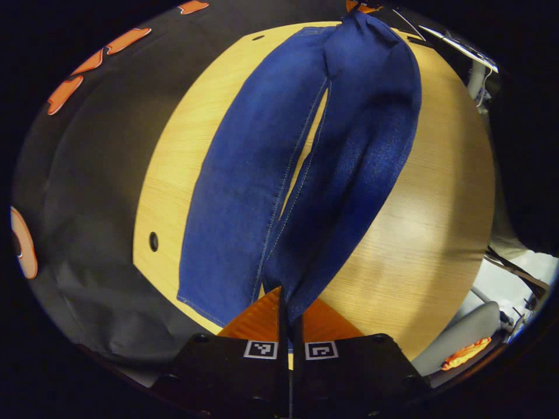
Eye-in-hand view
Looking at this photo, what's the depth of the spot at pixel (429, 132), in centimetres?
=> 17.3 centimetres.
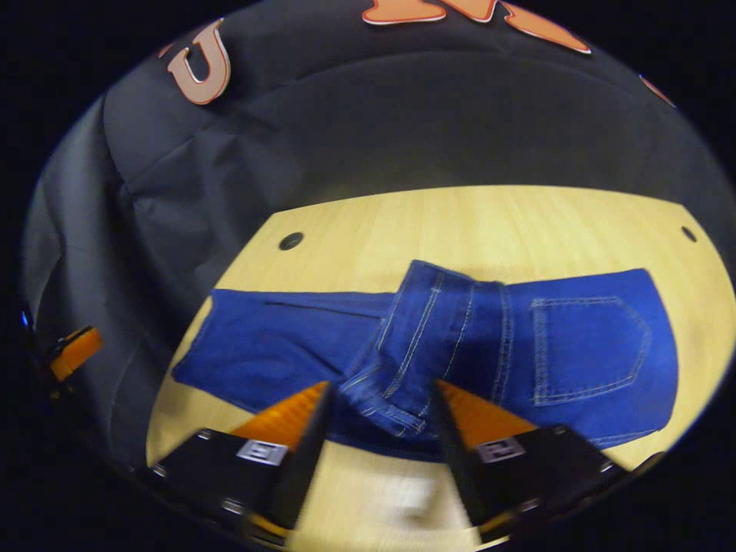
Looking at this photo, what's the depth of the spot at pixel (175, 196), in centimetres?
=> 40.0 centimetres.
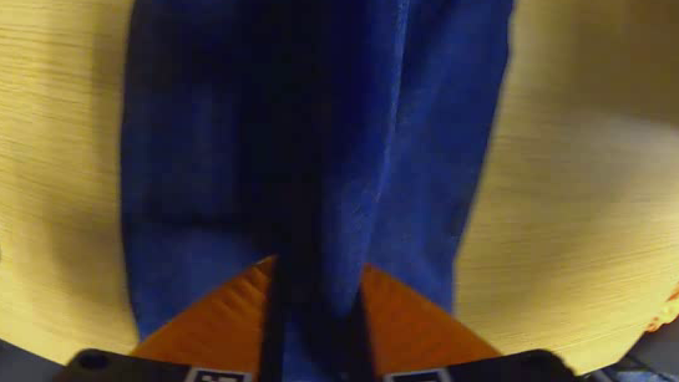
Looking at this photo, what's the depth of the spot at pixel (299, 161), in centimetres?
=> 19.9 centimetres.
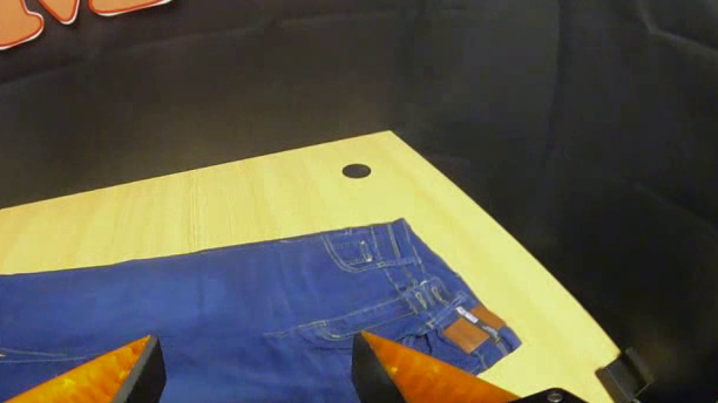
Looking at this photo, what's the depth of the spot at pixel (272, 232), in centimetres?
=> 52.7 centimetres.
